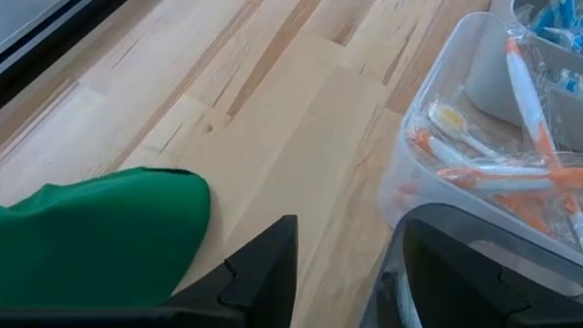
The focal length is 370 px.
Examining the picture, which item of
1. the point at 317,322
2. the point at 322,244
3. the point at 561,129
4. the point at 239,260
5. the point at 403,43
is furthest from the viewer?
the point at 403,43

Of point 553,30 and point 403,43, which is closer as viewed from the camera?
point 553,30

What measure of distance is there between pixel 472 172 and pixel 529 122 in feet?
0.253

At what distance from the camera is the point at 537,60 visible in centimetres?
22.9

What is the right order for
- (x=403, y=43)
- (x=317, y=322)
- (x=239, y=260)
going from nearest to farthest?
(x=239, y=260), (x=317, y=322), (x=403, y=43)

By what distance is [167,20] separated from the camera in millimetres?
325

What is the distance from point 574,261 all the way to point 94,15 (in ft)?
1.202

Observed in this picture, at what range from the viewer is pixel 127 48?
306mm

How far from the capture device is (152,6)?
0.331m

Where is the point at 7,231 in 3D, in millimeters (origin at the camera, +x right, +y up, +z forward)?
(-125, -30, 173)

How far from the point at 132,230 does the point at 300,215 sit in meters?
0.100

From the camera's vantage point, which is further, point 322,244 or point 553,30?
point 553,30

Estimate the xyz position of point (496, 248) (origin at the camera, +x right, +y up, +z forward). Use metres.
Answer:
(0.099, -0.041, 0.171)

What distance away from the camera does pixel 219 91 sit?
11.50 inches

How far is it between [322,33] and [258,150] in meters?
0.132

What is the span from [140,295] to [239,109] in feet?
0.470

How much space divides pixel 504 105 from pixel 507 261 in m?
0.148

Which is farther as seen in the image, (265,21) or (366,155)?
(265,21)

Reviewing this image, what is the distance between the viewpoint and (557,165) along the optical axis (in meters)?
0.213

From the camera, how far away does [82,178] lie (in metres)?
0.250

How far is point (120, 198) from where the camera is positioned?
8.16 inches

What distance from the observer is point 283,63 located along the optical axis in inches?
12.20

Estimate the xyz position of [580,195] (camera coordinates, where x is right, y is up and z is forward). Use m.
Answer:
(0.177, -0.019, 0.213)
